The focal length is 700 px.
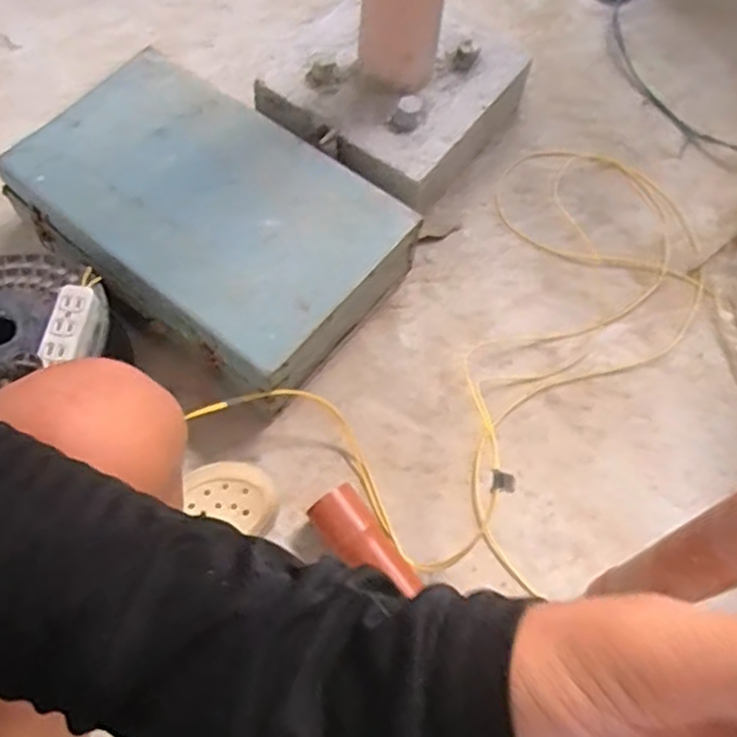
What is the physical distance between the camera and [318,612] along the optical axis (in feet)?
0.636

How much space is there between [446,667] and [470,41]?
0.994 metres

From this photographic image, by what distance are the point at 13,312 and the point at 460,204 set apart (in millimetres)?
635

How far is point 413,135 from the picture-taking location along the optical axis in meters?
0.969

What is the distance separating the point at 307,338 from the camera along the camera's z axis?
2.650 ft

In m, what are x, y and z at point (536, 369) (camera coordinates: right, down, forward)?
(0.213, 0.000, 0.955)

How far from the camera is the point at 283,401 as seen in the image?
887mm

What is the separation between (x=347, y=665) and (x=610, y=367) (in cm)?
84.8

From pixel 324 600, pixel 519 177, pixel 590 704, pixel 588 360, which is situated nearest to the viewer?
pixel 590 704

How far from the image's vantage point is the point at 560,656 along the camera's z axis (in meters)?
0.163

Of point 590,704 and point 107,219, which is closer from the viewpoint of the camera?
point 590,704

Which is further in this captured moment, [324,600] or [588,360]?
[588,360]

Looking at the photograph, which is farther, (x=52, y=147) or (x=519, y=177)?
(x=519, y=177)

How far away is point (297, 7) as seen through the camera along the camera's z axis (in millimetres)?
1189

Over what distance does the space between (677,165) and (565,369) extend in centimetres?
40.7

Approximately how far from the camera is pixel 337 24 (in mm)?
1041

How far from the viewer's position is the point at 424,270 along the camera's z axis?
3.306 ft

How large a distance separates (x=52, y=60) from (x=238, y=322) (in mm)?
676

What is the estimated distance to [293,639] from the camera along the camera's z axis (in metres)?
0.191

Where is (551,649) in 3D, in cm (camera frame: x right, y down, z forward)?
(3.9, 6.2, 16.5)

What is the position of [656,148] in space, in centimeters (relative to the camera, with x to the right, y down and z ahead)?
(43.4, -33.9, 113.0)

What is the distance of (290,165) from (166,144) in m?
0.173

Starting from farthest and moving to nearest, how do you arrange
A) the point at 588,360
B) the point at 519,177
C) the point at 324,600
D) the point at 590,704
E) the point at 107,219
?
the point at 519,177 → the point at 588,360 → the point at 107,219 → the point at 324,600 → the point at 590,704
